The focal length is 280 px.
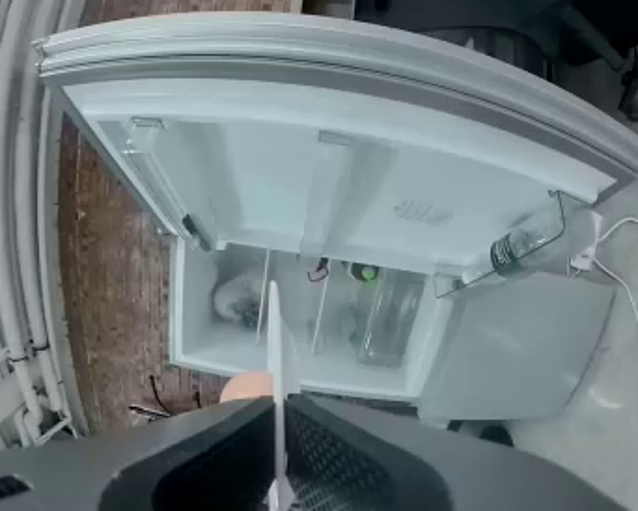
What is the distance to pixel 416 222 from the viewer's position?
500 mm

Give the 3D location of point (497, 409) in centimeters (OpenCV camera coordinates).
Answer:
(60.0, 49.6, 79.4)

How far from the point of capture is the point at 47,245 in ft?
3.83

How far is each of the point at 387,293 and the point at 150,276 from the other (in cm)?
115.7

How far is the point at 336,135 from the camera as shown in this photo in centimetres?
27.3

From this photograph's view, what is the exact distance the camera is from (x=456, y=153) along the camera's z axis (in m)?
0.27

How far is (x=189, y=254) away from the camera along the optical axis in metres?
0.75

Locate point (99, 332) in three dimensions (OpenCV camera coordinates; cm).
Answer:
(-131.1, 46.6, 136.0)

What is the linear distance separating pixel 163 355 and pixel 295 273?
945 mm

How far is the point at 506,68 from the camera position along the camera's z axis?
0.21 m

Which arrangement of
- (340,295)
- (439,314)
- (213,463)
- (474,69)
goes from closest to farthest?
(213,463) < (474,69) < (439,314) < (340,295)

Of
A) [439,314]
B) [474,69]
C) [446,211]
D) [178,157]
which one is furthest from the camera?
[439,314]

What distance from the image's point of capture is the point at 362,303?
3.832ft

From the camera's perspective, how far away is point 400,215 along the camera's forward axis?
0.48m

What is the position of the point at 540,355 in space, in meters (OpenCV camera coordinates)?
(0.705, 0.304, 0.757)

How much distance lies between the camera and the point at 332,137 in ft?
0.91

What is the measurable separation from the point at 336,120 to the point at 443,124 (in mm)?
101

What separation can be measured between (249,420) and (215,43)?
289mm

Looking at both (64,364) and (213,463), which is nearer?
(213,463)

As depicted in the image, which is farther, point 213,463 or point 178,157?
point 178,157

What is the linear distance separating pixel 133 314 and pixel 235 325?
75.5 centimetres

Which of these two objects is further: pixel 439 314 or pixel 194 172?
pixel 439 314

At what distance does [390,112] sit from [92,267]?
1691 millimetres
